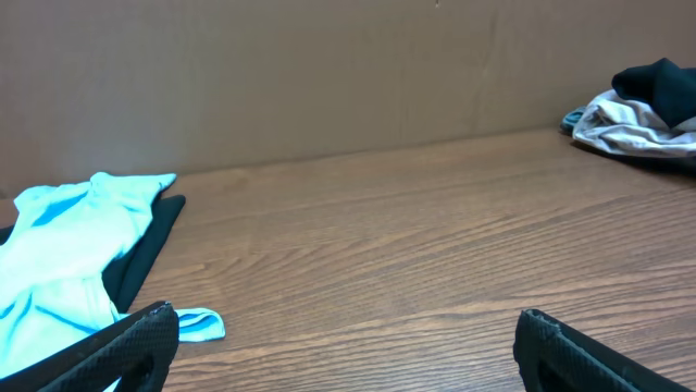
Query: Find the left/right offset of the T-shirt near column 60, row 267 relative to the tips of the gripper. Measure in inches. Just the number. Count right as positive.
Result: -11.8
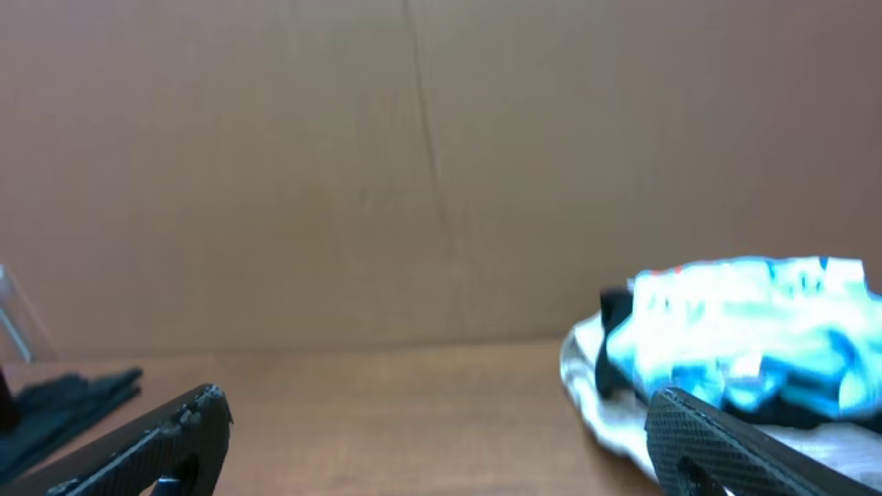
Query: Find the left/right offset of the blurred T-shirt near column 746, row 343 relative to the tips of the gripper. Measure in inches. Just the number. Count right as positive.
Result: 9.2
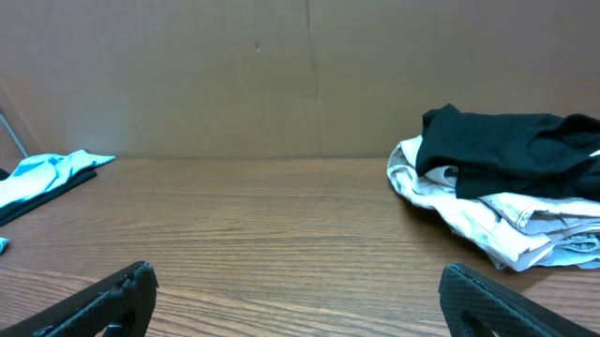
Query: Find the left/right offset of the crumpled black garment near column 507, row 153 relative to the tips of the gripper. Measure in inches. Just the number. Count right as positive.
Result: 9.3
